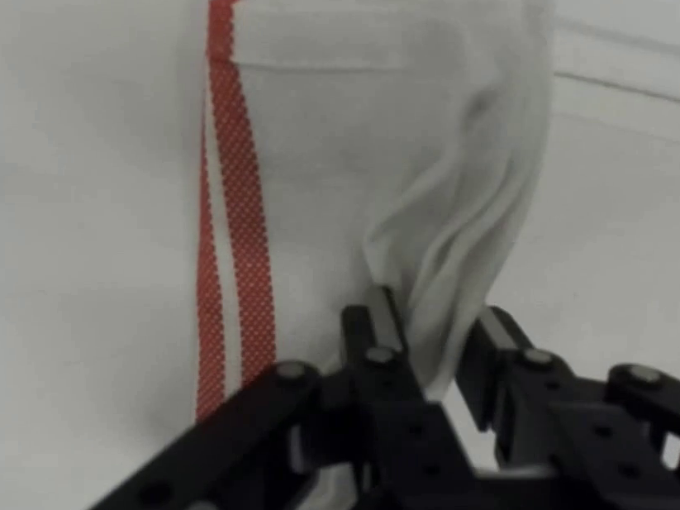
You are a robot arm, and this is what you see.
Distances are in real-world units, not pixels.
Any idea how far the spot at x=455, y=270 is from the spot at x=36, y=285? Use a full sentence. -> In the real scene, the spot at x=455, y=270 and the spot at x=36, y=285 are separated by 11.7 cm, point to point.
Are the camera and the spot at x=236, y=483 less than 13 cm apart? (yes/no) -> yes
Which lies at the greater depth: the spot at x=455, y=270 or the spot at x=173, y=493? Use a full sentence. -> In terms of distance to the camera, between the spot at x=455, y=270 and the spot at x=173, y=493 the larger belongs to the spot at x=455, y=270.
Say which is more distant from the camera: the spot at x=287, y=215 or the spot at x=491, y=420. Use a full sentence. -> In terms of distance to the camera, between the spot at x=287, y=215 and the spot at x=491, y=420 the larger belongs to the spot at x=287, y=215.
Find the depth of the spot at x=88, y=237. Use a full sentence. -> The distance between the lens and the spot at x=88, y=237 is 17.0 cm.
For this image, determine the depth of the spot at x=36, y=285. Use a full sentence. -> The spot at x=36, y=285 lies at roughly 16.9 cm from the camera.
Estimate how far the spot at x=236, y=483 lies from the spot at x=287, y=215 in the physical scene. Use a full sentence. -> In the real scene, the spot at x=287, y=215 and the spot at x=236, y=483 are separated by 9.0 cm, point to point.
